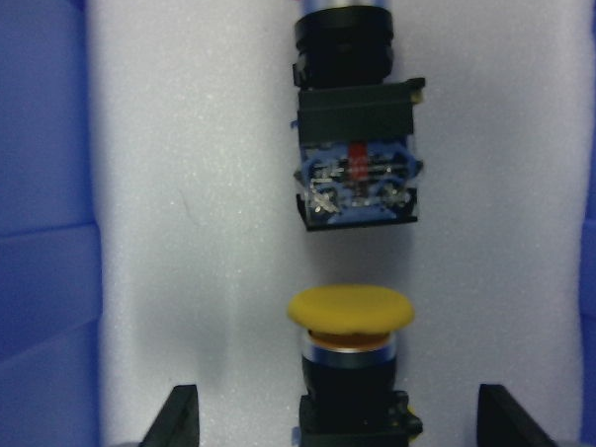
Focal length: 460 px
**does the spot at x=311, y=98 sit further than 7 in away from the lens
(Y/N)**
N

**Find how much deeper the spot at x=546, y=163 is than the spot at x=383, y=88 in this image. Reply in plain English.**
From the viewpoint, the spot at x=546, y=163 is farther than the spot at x=383, y=88 by approximately 1.2 in.

**Estimate depth: the spot at x=345, y=281. Reply in plain English.**
The spot at x=345, y=281 lies at roughly 6.3 in from the camera.

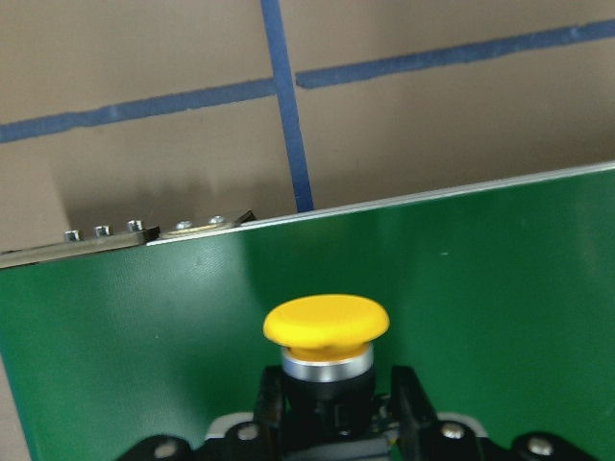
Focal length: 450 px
**does the spot at x=58, y=414 sit further than 20 in away from the lens
(Y/N)**
N

**Find how much deeper the spot at x=403, y=109 is than the spot at x=503, y=237 in this image. Reply in plain English.**
From the viewpoint, the spot at x=403, y=109 is farther than the spot at x=503, y=237 by approximately 2.3 in.

**Estimate depth: the spot at x=575, y=155. Reply in plain English.**
The spot at x=575, y=155 lies at roughly 10.3 in from the camera.

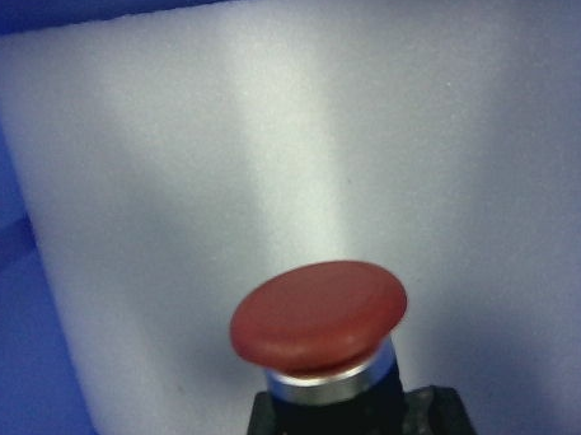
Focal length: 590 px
**does the spot at x=23, y=262 sit further than 20 in away from the lens
(Y/N)**
N

**Estimate depth: the spot at x=293, y=26. Reply in plain English.**
The spot at x=293, y=26 lies at roughly 6.3 in from the camera.

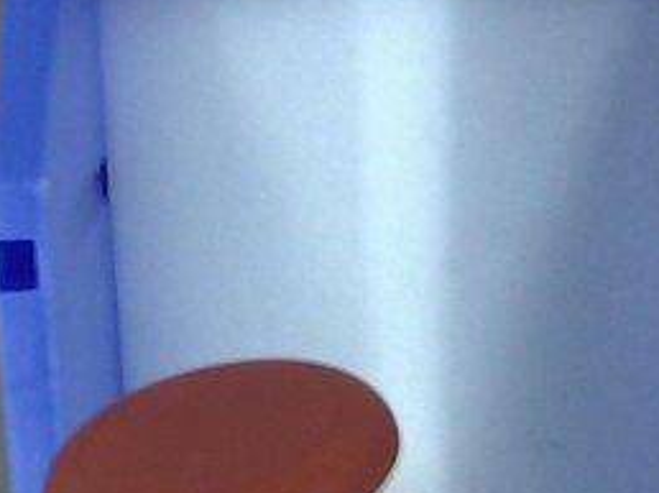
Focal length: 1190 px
**does the spot at x=402, y=139 sit further than 5 in away from the lens
(Y/N)**
Y

**Estimate depth: the spot at x=328, y=169. Reply in plain English.**
The spot at x=328, y=169 lies at roughly 13.1 in from the camera.

